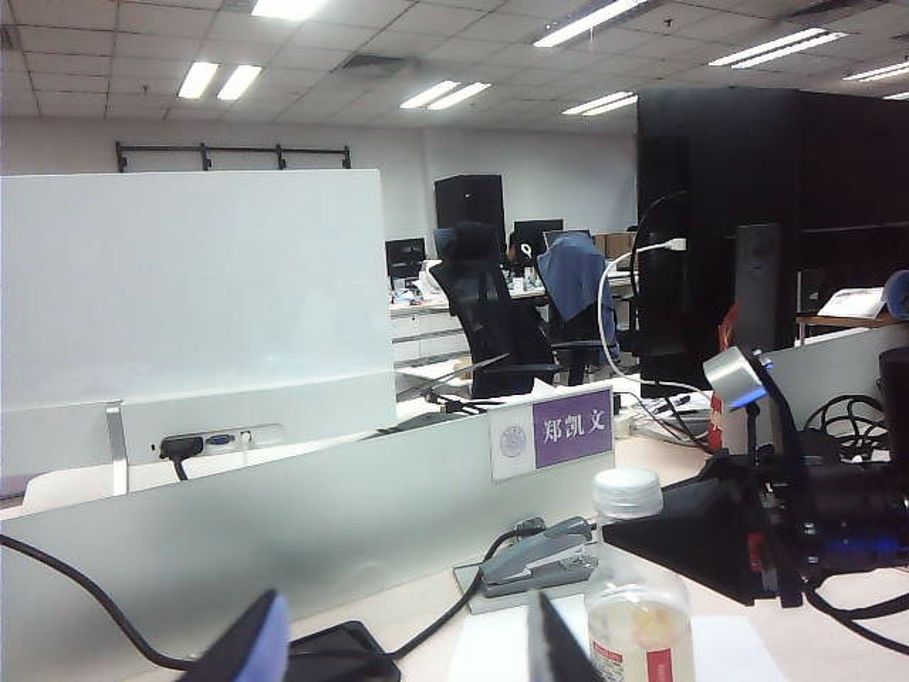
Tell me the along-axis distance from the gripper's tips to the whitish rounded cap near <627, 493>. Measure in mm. 233
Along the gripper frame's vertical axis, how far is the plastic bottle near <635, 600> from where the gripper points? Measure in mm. down: 244
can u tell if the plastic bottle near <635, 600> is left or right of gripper right
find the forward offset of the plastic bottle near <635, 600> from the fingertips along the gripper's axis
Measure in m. 0.20
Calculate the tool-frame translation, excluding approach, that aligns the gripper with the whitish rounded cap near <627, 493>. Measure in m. right: 0.10, down: 0.19
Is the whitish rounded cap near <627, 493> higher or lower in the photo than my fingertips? higher
